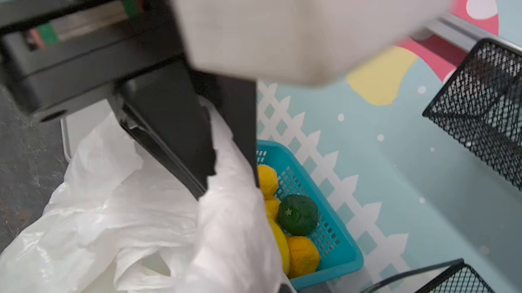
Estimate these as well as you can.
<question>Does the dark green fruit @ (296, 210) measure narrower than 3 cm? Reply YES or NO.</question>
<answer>NO</answer>
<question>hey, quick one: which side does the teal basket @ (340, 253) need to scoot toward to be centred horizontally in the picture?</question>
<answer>Left</answer>
